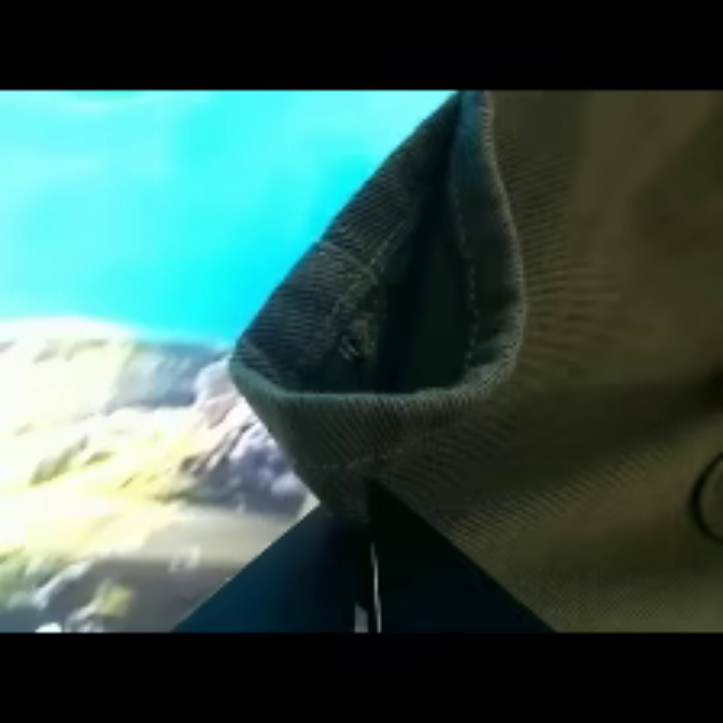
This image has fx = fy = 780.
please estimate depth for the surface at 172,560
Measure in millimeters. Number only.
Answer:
209
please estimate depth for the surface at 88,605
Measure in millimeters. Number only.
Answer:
198
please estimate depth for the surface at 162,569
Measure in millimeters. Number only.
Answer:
208
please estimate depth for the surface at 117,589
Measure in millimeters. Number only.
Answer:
202
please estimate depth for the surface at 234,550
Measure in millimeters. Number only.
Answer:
219
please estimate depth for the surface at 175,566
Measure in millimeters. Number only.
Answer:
210
